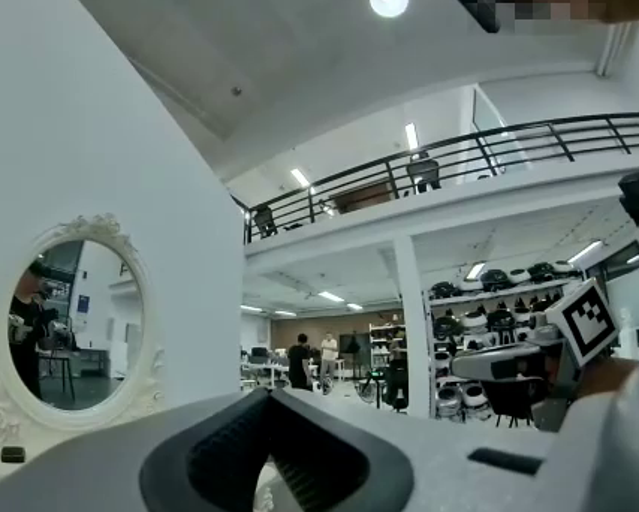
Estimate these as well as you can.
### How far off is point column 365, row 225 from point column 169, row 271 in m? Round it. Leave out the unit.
2.6

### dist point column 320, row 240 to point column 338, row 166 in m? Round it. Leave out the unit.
2.7

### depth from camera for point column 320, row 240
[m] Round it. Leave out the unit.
3.2

